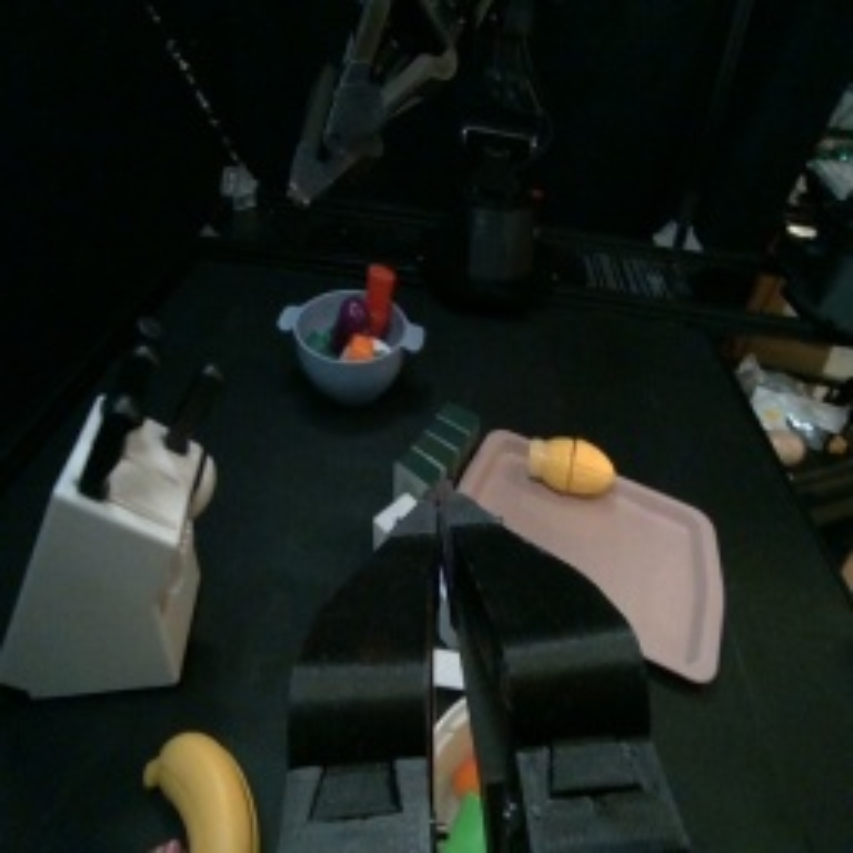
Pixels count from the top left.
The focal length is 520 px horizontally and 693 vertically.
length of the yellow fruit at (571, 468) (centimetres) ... 7.7
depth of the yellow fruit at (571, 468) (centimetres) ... 45.8
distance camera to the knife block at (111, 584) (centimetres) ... 29.0
